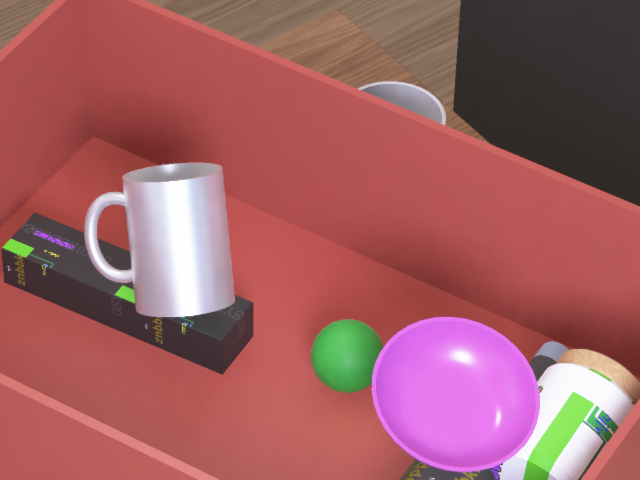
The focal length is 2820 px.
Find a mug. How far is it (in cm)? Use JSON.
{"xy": [171, 239], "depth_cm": 211.4}
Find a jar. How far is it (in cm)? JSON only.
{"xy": [573, 417], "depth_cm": 199.2}
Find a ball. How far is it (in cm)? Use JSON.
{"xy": [346, 355], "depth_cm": 214.3}
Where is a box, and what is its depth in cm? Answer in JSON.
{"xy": [83, 290], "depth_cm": 221.4}
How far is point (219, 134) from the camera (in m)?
2.297
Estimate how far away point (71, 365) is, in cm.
219.8
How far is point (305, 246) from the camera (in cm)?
229.8
